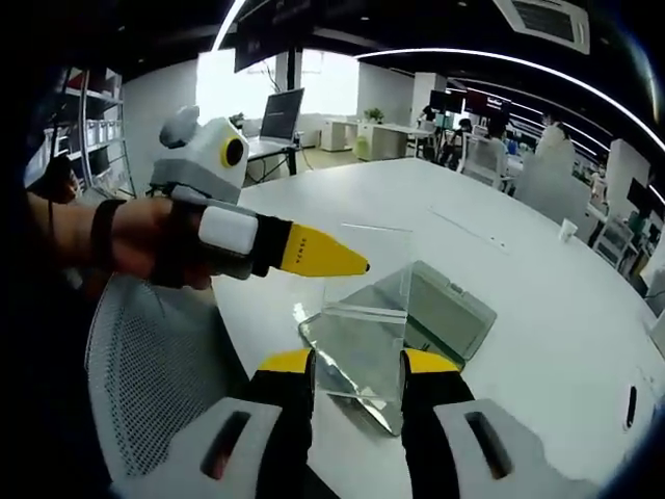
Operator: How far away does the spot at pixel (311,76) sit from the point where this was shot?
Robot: Roughly 147.1 inches
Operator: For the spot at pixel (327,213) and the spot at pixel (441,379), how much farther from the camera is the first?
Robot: Roughly 18.9 inches
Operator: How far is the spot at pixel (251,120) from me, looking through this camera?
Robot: Roughly 90.9 inches
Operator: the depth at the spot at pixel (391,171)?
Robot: Roughly 36.0 inches
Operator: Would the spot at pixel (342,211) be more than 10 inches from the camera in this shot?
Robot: Yes
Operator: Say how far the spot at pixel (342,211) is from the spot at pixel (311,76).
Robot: Roughly 201.0 inches
